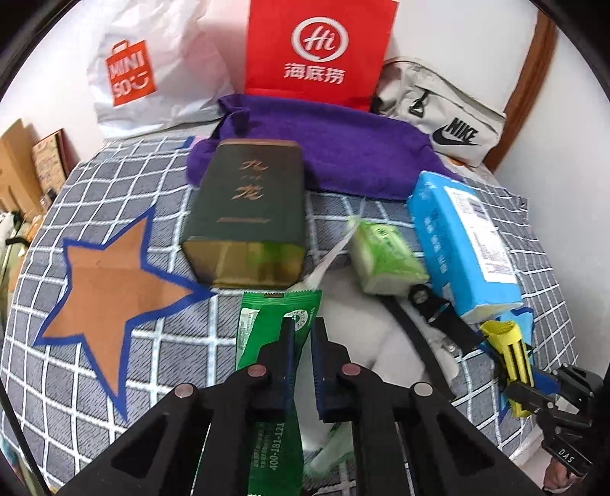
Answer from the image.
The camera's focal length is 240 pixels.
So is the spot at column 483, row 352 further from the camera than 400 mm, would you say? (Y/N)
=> N
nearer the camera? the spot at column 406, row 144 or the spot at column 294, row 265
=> The spot at column 294, row 265
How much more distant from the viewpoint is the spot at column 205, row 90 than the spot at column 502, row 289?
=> ~112 mm
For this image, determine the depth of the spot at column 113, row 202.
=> ~203 mm
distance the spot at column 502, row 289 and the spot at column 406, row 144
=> ~308 mm
